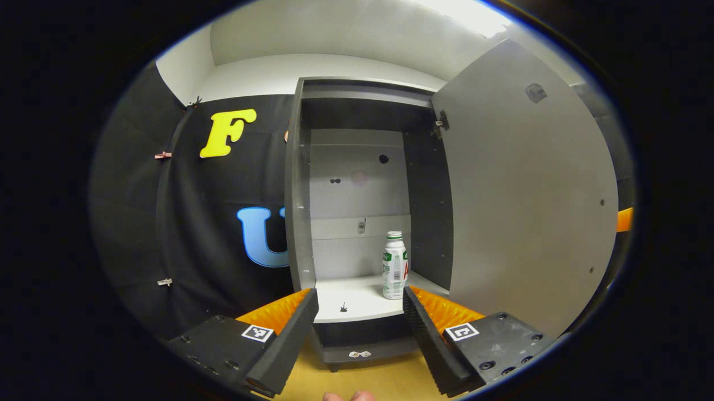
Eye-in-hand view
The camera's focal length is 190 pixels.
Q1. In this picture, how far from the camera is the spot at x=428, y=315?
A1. ~86 mm

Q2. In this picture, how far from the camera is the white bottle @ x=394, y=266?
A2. ~404 mm

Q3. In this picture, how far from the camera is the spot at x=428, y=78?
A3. ~1131 mm

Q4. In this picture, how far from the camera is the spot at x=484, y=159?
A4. ~280 mm

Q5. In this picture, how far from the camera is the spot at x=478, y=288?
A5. ~278 mm

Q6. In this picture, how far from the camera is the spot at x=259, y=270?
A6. ~656 mm

